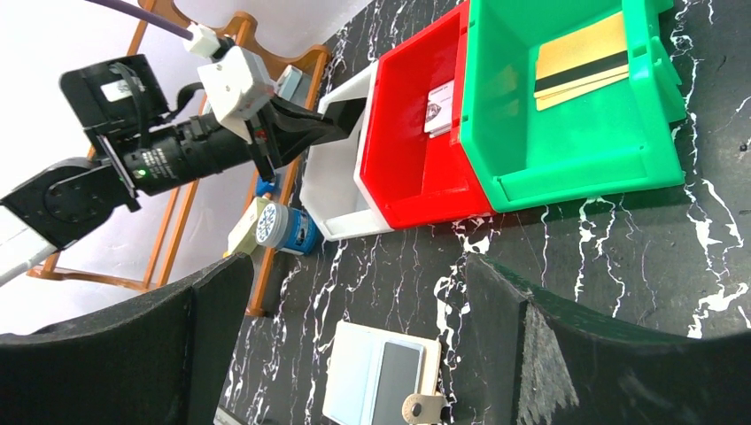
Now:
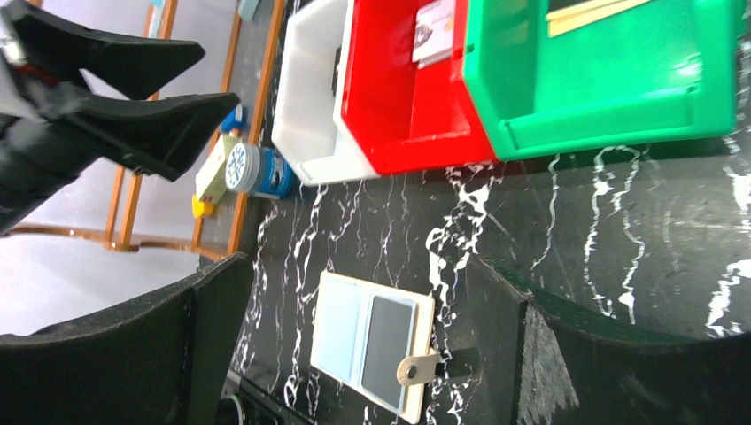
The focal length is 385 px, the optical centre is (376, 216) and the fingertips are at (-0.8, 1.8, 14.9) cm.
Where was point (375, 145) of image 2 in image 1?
[389, 201]
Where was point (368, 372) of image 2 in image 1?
[377, 416]
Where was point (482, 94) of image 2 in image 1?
[476, 154]
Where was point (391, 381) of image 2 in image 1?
[399, 420]
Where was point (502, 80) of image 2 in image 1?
[494, 144]
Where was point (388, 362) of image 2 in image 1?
[396, 405]
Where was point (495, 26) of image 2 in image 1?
[491, 102]
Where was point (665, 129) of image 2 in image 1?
[627, 180]
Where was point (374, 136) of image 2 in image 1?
[388, 194]
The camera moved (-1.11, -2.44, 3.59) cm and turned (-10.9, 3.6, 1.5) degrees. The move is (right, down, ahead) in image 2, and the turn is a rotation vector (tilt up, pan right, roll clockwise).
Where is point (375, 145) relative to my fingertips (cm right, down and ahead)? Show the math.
In image 1: (389, 201)
Lens distortion: small
With the camera's turn undone = (389, 201) rotated by (10.9, -3.6, -1.5) degrees = (363, 126)
Shift in y = 126 − 145 = -19 px
Pixels from centre = 126 − 216 = -90 px
Depth = (focal length × move down − pixels from centre × move ahead) ÷ shift = (385 × (-2.44) − (-90) × 3.59) ÷ (-19) = (-939.4 − (-323.1)) ÷ (-19) = -616.3 ÷ (-19) = 32.4 cm
Right of the camera = (x − centre x) × depth ÷ focal length = (375 − 376) × 32.4 ÷ 385 = -0.1 cm
Down from the camera = (y − centre y) × depth ÷ focal length = (145 − 216) × 32.4 ÷ 385 = -6.0 cm
Offset = (right, down, depth) − fingertips = (-0.1, -6.0, 32.4) − (-0.8, 1.8, 14.9) = (0.7, -7.8, 17.5) cm
Would the fingertips close on that exact spot? no
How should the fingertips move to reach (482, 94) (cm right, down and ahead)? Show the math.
In image 1: (476, 154)
Lens distortion: small
With the camera's turn undone = (476, 154) rotated by (10.9, -3.6, -1.5) degrees = (452, 75)
Shift in x = 452 − 482 = -30 px
Pixels from centre = 452 − 376 = 76 px
Depth = (focal length × move right − pixels from centre × move ahead) ÷ shift = (385 × (-1.11) − 76 × 3.59) ÷ (-30) = (-427.35 − 272.84) ÷ (-30) = -700.19 ÷ (-30) = 23.3 cm
Right of the camera = (x − centre x) × depth ÷ focal length = (482 − 376) × 23.3 ÷ 385 = 6.4 cm
Down from the camera = (y − centre y) × depth ÷ focal length = (94 − 216) × 23.3 ÷ 385 = -7.4 cm
Offset = (right, down, depth) − fingertips = (6.4, -7.4, 23.3) − (-0.8, 1.8, 14.9) = (7.2, -9.2, 8.4) cm
Would the fingertips close on that exact spot? no
